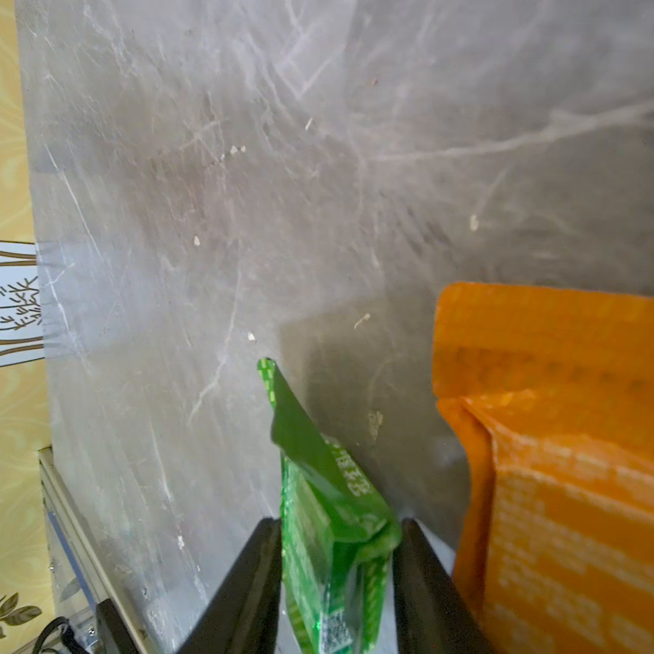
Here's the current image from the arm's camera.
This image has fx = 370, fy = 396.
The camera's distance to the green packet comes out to 3 inches.
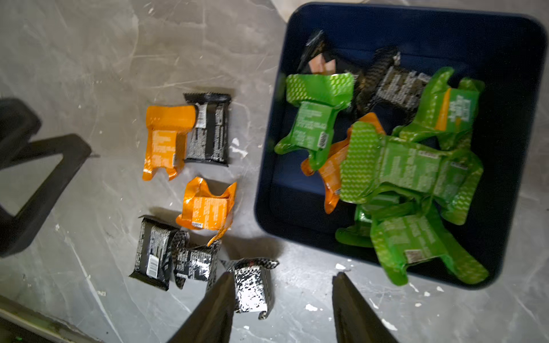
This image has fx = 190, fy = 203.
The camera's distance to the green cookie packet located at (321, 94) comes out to 7 inches.
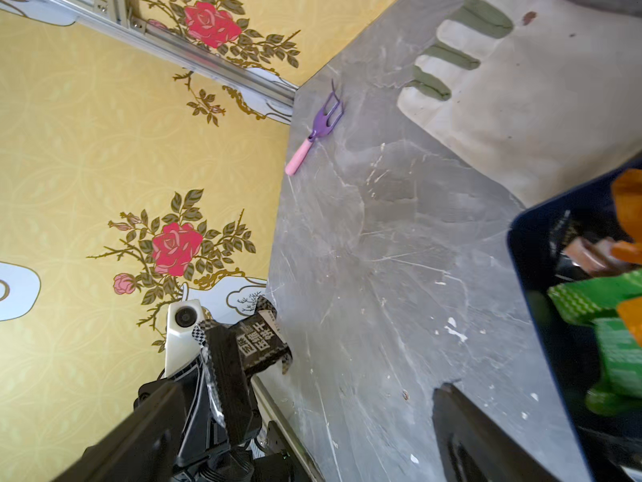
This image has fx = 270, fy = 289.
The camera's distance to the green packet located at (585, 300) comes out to 7 inches.
